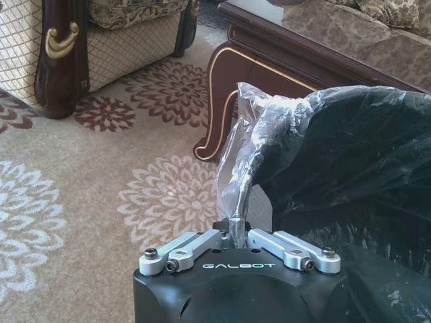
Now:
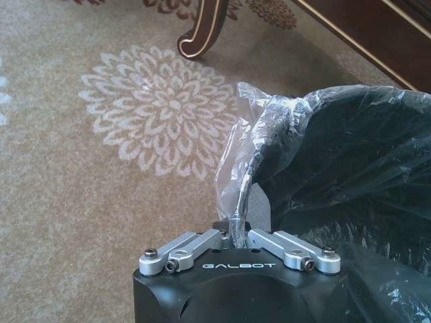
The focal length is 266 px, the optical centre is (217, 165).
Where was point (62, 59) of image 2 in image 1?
[103, 181]
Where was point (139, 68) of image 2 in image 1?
[163, 177]
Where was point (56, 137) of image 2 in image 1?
[102, 251]
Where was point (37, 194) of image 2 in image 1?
[89, 308]
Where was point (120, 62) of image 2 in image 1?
[148, 175]
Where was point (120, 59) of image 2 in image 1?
[148, 172]
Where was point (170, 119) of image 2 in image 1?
[193, 219]
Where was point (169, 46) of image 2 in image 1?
[186, 152]
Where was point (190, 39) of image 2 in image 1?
[204, 146]
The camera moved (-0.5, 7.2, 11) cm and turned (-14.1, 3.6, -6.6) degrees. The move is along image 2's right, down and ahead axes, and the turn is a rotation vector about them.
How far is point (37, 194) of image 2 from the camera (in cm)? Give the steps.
Match in image 1: (89, 308)
Lens distortion: small
Corrected for the turn = (89, 308) rotated by (14.1, -3.6, 6.6) degrees = (69, 220)
Disparity in x = 69 - 37 = 32 px
Pixels from centre = 69 - 217 = -148 px
Depth = (focal length × move right - pixels from centre × move ahead) / disparity = (266 × (-0.5) - (-148) × 11) / 32 = (-133 - (-1628)) / 32 = 1495 / 32 = 46.7 cm
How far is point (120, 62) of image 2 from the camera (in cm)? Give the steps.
Match in image 1: (148, 175)
Lens distortion: small
Corrected for the turn = (148, 175) rotated by (14.1, -3.6, 6.6) degrees = (131, 99)
Disparity in y = 99 - 62 = 37 px
Pixels from centre = 99 - 165 = -66 px
Depth = (focal length × move down - pixels from centre × move ahead) / disparity = (266 × 7.2 - (-66) × 11) / 37 = (1915.2 - (-726)) / 37 = 2641.2 / 37 = 71.4 cm
